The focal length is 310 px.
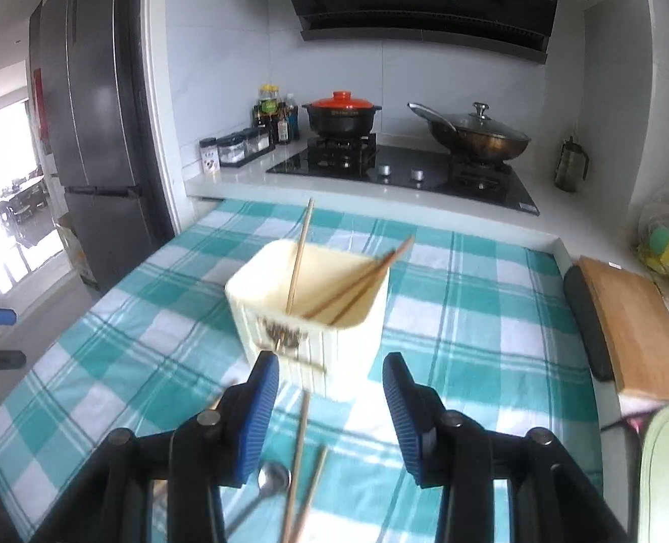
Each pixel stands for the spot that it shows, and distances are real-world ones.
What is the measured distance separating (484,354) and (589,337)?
0.606 ft

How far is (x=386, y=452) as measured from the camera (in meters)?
0.294

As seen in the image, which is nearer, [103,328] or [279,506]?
[279,506]

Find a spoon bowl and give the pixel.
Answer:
(274,478)

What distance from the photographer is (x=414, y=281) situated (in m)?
0.537

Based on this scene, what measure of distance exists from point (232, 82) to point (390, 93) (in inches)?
23.25

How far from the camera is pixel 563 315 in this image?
0.447 meters

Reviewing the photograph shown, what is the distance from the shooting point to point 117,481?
0.047 meters

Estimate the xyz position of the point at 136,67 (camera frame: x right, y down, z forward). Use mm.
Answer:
(-550, -577, 595)

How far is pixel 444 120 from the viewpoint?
2.113 feet

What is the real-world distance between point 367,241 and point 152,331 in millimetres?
450

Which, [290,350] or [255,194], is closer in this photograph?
[290,350]

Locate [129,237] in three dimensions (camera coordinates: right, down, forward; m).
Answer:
(-0.822, -0.138, 1.047)

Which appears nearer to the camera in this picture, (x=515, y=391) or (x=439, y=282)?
(x=515, y=391)

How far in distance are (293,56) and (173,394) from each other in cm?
127.0

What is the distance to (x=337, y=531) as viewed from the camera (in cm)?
22.2

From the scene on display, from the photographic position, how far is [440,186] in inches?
29.56

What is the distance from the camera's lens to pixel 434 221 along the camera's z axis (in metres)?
0.668
